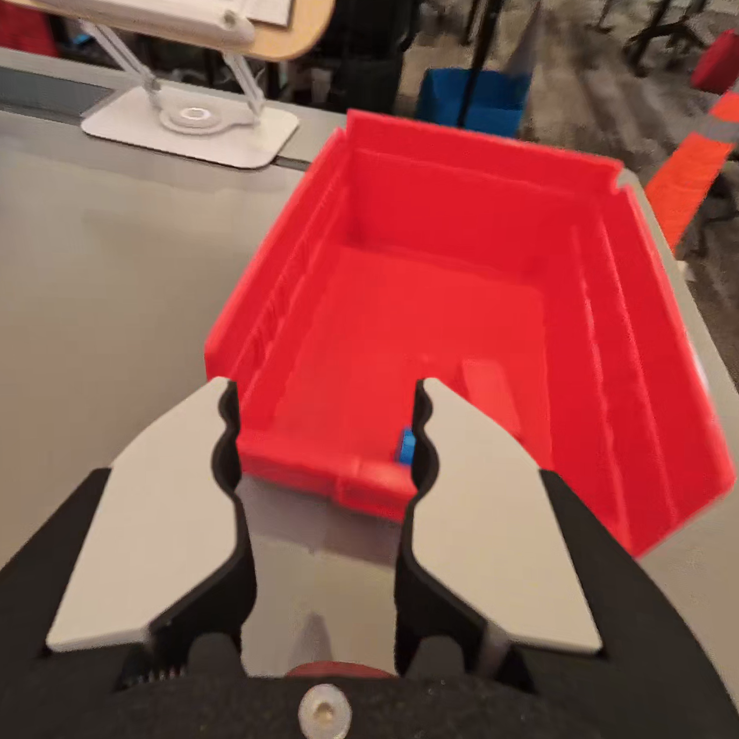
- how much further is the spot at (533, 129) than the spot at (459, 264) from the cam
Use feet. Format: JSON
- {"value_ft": 7.3}
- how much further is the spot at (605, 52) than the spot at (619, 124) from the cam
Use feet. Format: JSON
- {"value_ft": 3.6}
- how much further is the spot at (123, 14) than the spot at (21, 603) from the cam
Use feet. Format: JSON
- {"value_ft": 1.1}
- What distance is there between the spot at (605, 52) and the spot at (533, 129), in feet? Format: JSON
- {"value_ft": 6.6}
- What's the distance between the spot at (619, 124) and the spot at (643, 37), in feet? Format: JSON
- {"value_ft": 4.4}
